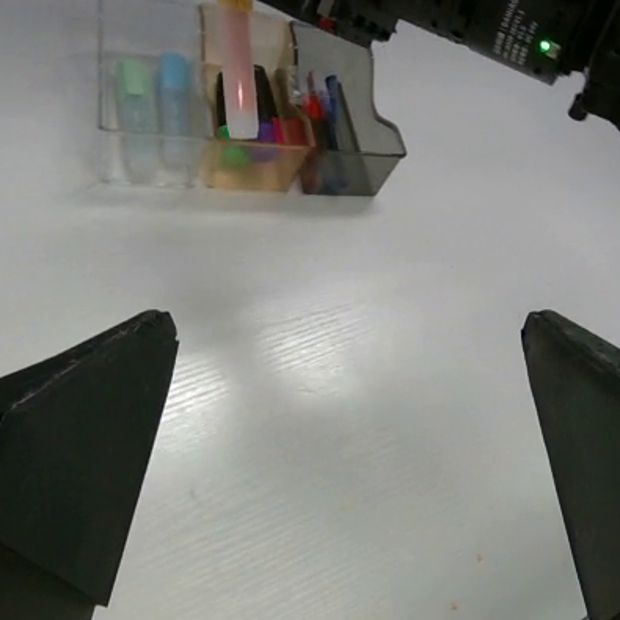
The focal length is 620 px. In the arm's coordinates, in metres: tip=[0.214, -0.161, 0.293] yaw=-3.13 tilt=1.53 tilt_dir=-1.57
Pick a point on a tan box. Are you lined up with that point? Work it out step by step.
Tan box: pixel (258, 171)
Where the gripper would land if lowered vertically: (189, 547)
Gap right in the picture ≈ 0.003 m
Gap up in the picture ≈ 0.276 m
Picture right, in the arm's axes = (cos(yaw), sin(yaw)) = (cos(-3.13), sin(-3.13)) = (-1.000, -0.012)
Picture up, in the arm's axes = (-sin(yaw), cos(yaw)) = (0.012, -1.000)
Move = gap right × picture right + gap up × picture up = 0.003 × (-1.000, -0.012) + 0.276 × (0.012, -1.000) = (0.000, -0.276) m
Target = tip + move = (0.214, -0.161) + (0.000, -0.276) = (0.214, -0.437) m
Length of the move = √(0.000² + (-0.276)²) = 0.276 m
Lined up (within 0.02 m)? 0.276 ≥ 0.02, so no
